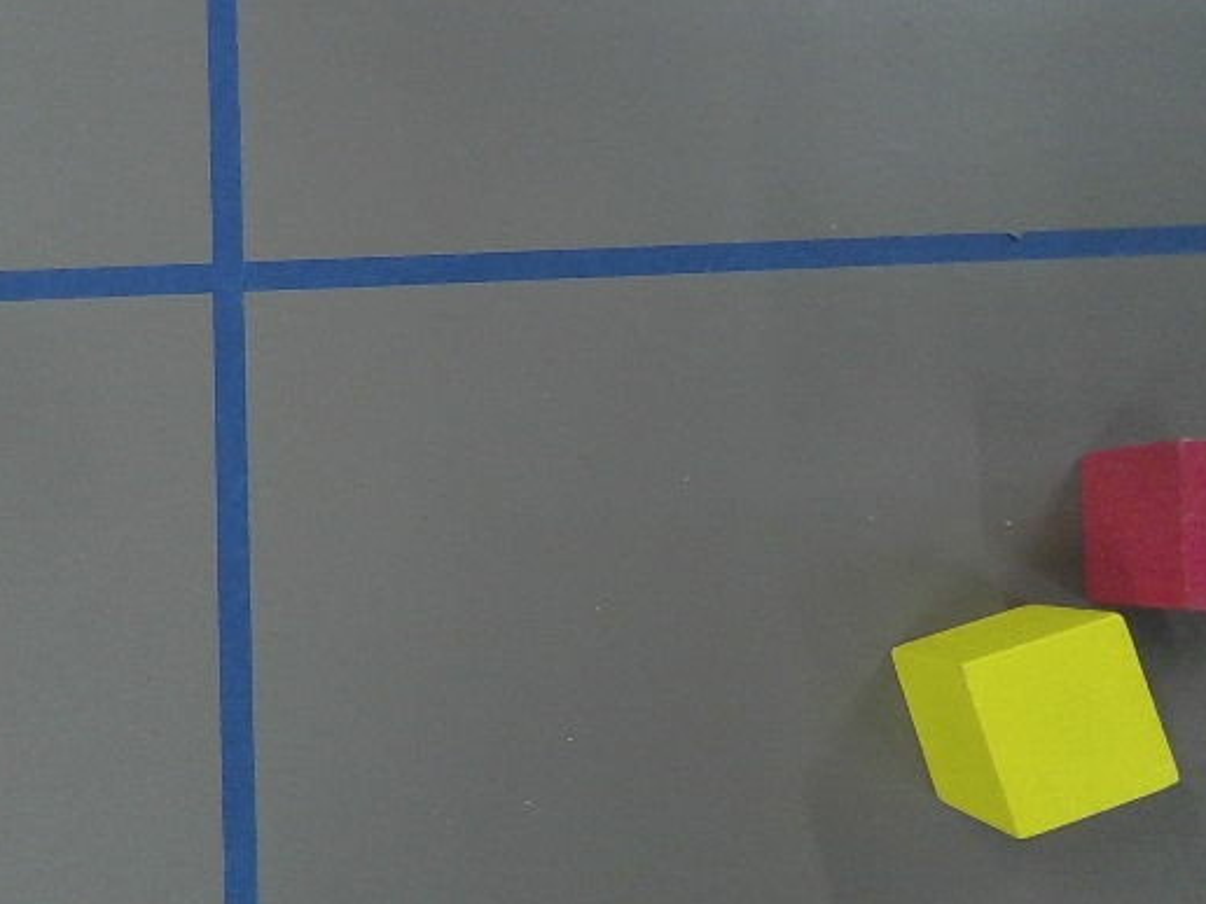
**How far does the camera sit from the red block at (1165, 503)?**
Around 322 millimeters.

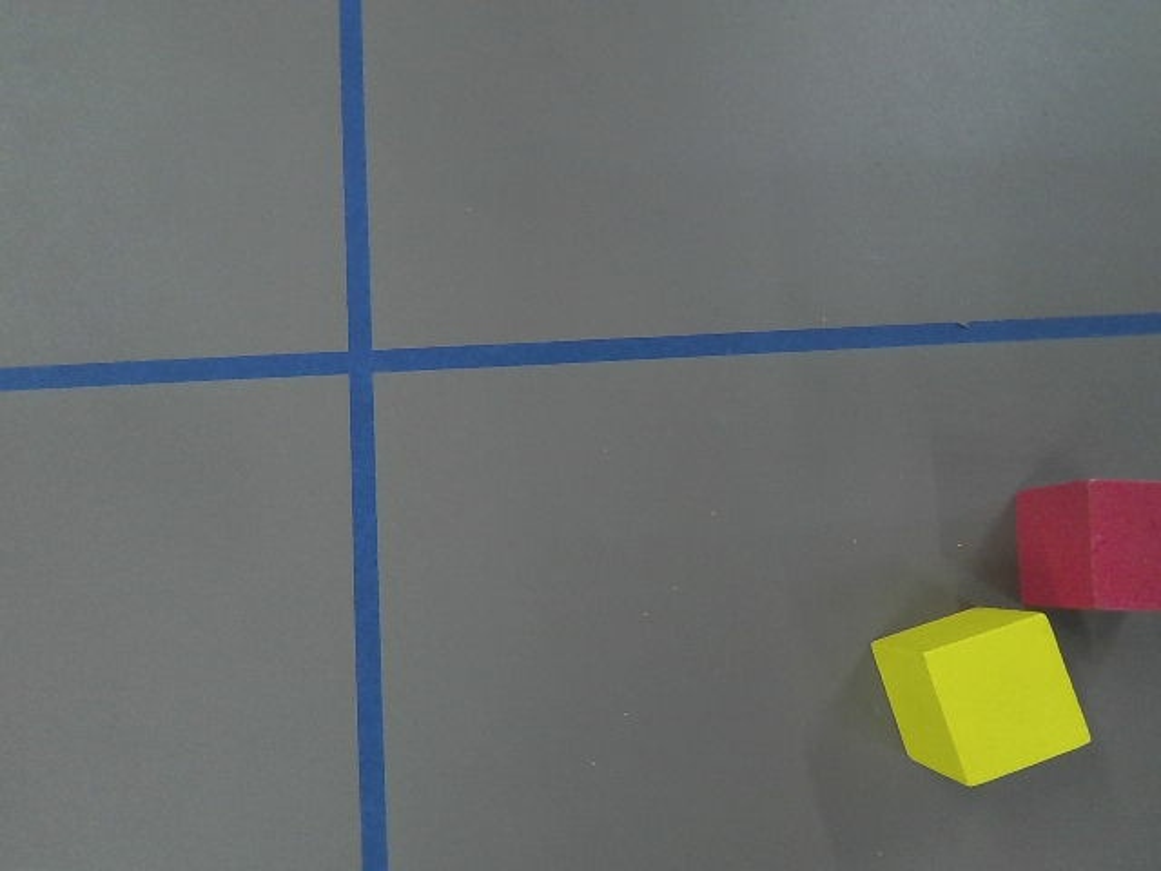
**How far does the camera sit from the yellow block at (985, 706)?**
Around 310 millimeters.

